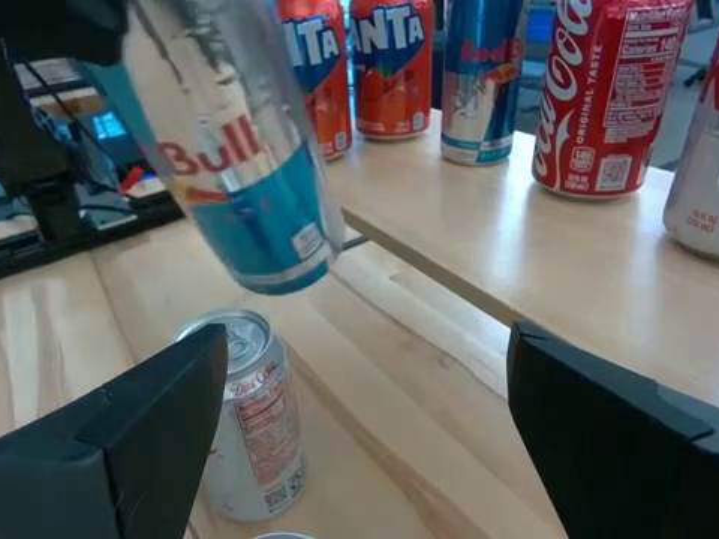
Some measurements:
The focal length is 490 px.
1. sideways + vertical offset from gripper axis to the red Coke can @ (614, 90)
In its own frame, the gripper should go toward the red Coke can @ (614, 90) by 5.6 inches right and 2.1 inches up.
2. Is the red Coke can @ (614, 90) still farther away than 3.7 inches along the line the tool tip is pointing? Answer yes or no.
yes
